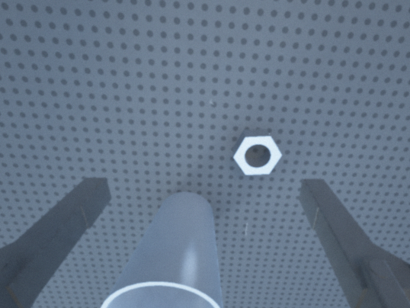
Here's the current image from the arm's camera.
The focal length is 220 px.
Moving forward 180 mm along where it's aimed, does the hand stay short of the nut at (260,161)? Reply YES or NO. NO
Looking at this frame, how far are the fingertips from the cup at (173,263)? About 8.2 cm
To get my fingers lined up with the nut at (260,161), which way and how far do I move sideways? 4.3 cm right
